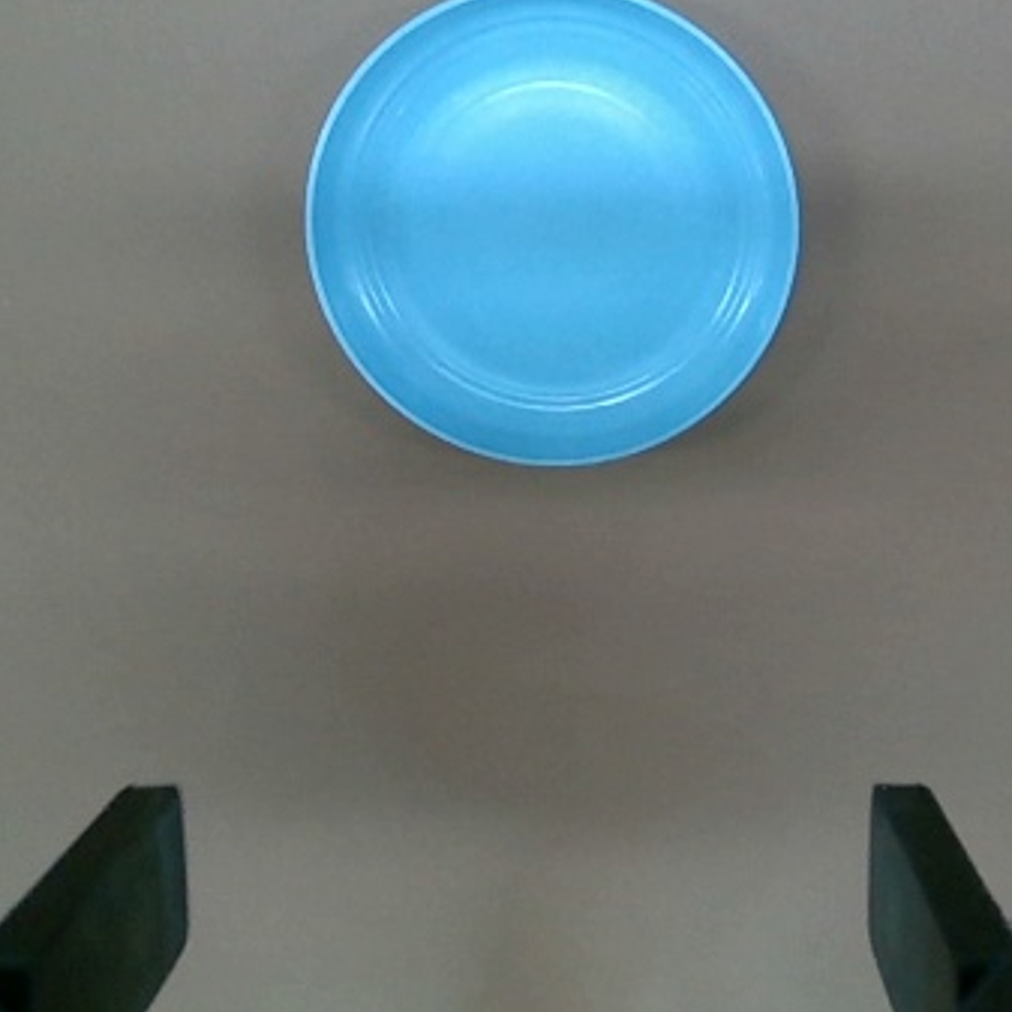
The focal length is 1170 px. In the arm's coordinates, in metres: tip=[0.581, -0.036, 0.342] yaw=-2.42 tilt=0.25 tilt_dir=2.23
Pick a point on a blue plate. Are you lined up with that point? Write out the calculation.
Blue plate: pixel (548, 223)
Spot straight below the gripper: (588, 246)
Error right in the image ≈ -0.017 m
Error up in the image ≈ 0.010 m
Image right, in the arm's axes = (cos(yaw), sin(yaw)) = (cos(-2.42), sin(-2.42)) = (-0.751, -0.661)
Image up, in the arm's axes = (-sin(yaw), cos(yaw)) = (0.661, -0.751)
Move = error right × image right + error up × image up = -0.017 × (-0.751, -0.661) + 0.010 × (0.661, -0.751) = (0.019, 0.004) m
Target = tip + move = (0.581, -0.036) + (0.019, 0.004) = (0.600, -0.032) m
Length of the move = √(0.019² + 0.004²) = 0.019 m
Lined up (within 0.02 m)? 0.019 < 0.02, so yes
